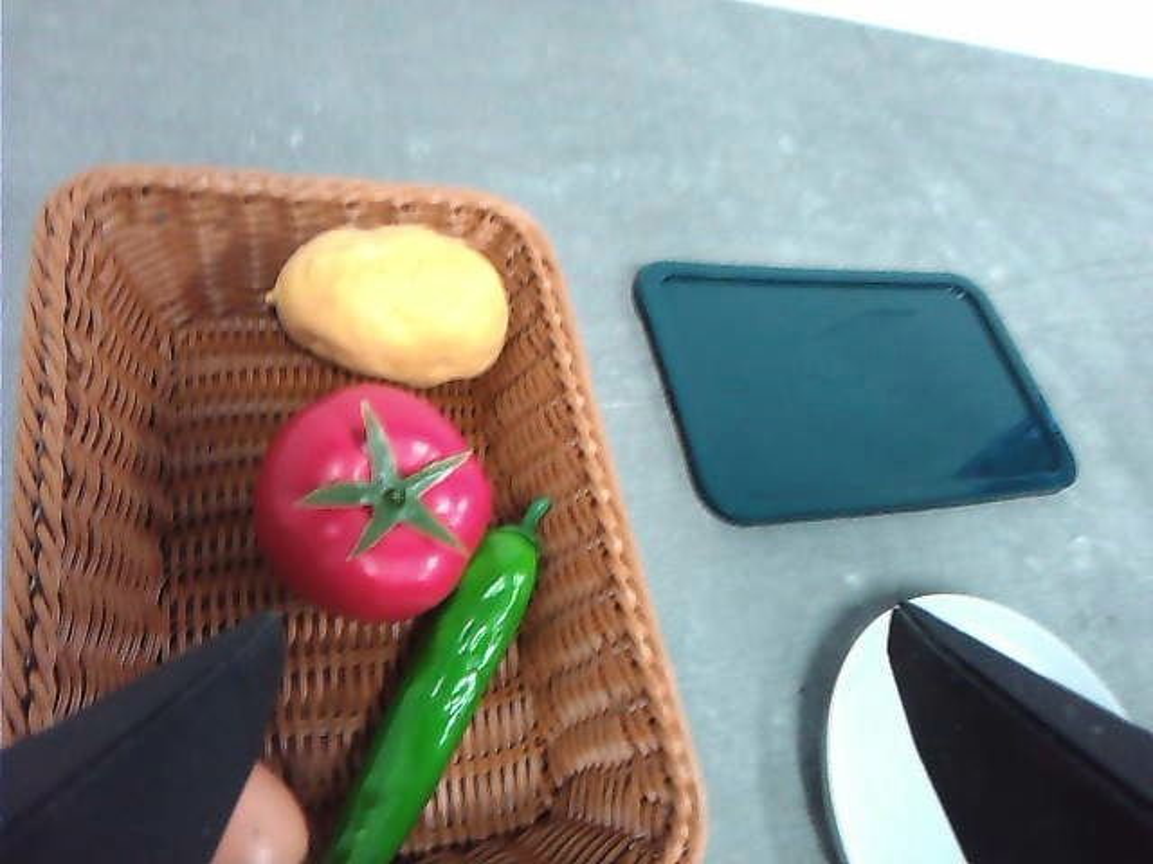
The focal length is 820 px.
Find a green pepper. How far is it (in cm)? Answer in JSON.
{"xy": [442, 692], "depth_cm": 28.2}
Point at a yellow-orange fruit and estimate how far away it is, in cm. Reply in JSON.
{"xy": [391, 303], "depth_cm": 31.8}
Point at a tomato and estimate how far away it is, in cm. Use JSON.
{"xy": [373, 503], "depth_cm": 26.5}
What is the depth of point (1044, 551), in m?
0.475
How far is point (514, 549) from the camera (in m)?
0.312
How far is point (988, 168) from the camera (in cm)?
67.1
